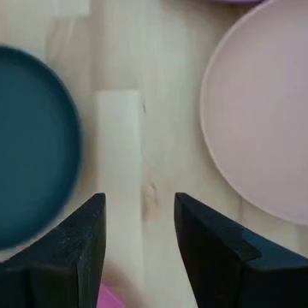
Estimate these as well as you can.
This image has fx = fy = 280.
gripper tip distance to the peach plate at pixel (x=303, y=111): 22 cm
